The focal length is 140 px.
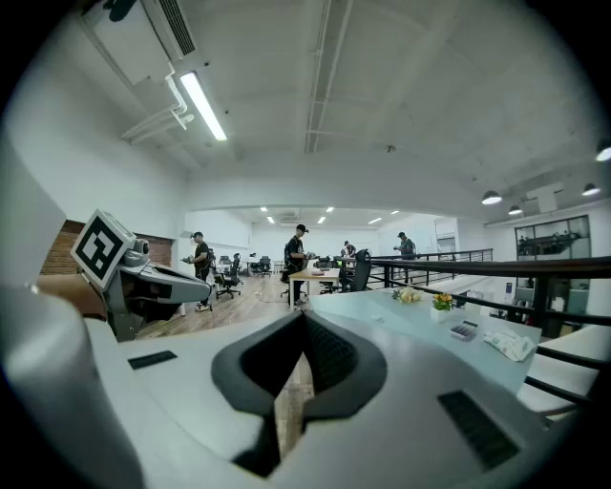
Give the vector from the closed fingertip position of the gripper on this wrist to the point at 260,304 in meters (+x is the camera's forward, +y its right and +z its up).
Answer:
(2.870, -1.025, -1.344)

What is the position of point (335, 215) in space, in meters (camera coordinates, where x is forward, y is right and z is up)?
(4.873, 1.000, 0.901)

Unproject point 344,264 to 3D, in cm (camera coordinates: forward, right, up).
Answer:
(293.8, 78.5, -47.4)

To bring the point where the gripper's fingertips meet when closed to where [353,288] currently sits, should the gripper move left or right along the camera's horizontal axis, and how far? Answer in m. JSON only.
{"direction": "right", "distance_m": 0.625}

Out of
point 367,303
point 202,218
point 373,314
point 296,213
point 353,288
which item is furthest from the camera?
point 296,213

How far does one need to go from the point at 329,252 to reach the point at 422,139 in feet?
13.578

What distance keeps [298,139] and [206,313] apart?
384.9 centimetres

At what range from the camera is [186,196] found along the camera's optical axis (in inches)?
108.72

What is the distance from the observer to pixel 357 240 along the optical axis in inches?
197.06

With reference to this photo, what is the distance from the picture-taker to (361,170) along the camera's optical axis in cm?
298.7

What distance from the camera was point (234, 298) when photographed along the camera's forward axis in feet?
10.674

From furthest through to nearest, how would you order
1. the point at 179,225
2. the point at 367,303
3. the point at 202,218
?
the point at 202,218 → the point at 179,225 → the point at 367,303

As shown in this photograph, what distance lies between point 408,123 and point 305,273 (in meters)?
3.493

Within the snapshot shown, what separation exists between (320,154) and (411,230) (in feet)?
13.937

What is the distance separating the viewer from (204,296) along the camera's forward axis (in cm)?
16.4

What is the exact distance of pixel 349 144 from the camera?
279.6 cm

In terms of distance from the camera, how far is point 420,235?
4.534 meters

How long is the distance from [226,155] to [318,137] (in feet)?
6.772

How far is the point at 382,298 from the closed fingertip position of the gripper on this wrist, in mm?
1110

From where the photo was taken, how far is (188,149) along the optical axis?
217.5cm

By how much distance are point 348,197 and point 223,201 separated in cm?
274.6

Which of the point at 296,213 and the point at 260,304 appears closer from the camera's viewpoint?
the point at 260,304

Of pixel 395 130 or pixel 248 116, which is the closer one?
pixel 248 116

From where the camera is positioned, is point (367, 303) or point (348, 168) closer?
point (367, 303)

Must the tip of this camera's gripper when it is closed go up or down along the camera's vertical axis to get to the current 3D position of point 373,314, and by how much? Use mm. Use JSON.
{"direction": "down", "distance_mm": 356}

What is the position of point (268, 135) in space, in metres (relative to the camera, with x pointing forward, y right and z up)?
(2.428, -0.749, 2.105)

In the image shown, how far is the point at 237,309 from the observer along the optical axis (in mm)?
2587
